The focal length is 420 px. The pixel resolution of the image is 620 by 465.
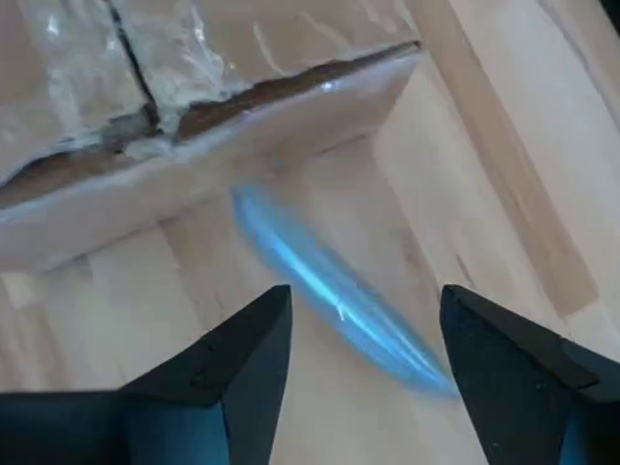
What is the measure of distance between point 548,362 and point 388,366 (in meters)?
0.178

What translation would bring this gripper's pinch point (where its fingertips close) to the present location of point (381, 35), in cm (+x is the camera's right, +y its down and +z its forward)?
(1.2, -9.6, 5.4)

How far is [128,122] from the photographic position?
6.07 inches

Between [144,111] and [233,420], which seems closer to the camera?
[233,420]

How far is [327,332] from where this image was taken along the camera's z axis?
23.4 centimetres

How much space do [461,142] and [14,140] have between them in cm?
22.3

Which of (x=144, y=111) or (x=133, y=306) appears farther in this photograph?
(x=133, y=306)

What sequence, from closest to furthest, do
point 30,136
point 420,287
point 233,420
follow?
1. point 233,420
2. point 30,136
3. point 420,287

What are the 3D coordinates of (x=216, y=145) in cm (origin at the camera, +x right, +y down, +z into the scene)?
(-3.8, -3.6, 17.5)

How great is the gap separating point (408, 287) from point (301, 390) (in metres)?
0.083

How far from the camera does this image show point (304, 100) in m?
0.168

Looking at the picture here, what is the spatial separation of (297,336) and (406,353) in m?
0.062

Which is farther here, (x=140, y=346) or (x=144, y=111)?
(x=140, y=346)

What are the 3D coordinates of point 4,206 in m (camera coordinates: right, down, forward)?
(-0.108, -0.009, 0.153)

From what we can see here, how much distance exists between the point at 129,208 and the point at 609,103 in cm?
29.5

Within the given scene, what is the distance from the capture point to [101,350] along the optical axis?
0.229 metres

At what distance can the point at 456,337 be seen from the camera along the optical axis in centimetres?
9.5

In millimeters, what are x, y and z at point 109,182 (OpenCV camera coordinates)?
(-78, -19, 167)

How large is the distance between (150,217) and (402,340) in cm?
15.3

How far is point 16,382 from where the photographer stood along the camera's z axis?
22.5 cm

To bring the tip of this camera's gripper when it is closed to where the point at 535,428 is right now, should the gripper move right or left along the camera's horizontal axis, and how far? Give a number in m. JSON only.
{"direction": "right", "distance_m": 0.020}

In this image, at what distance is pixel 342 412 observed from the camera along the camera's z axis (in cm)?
22.9

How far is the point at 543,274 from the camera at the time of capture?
24.4 centimetres

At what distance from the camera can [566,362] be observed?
63 millimetres

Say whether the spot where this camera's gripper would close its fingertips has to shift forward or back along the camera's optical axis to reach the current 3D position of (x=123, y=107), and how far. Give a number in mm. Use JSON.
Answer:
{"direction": "forward", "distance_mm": 44}

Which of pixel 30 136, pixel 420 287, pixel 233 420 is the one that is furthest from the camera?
pixel 420 287

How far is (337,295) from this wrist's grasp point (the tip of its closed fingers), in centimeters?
12.8
